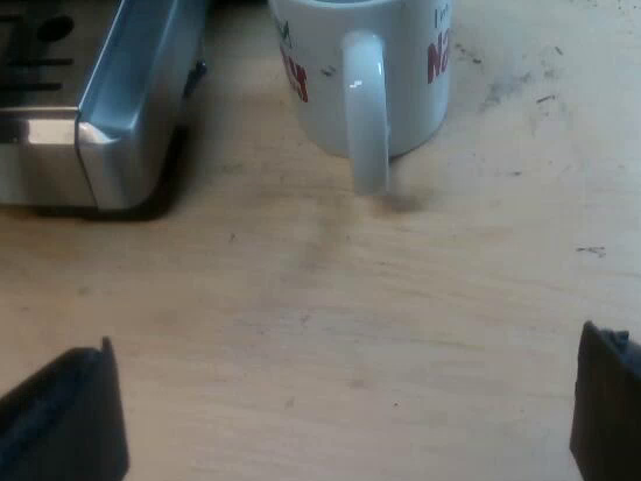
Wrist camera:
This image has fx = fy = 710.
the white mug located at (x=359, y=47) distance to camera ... 28.4 cm.
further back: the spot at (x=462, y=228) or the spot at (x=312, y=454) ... The spot at (x=462, y=228).
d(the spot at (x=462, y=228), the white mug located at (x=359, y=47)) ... 9.8 cm.
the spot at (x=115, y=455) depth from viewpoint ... 10.5 cm.
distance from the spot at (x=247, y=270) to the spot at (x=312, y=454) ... 9.3 cm.
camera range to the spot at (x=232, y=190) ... 35.9 cm.
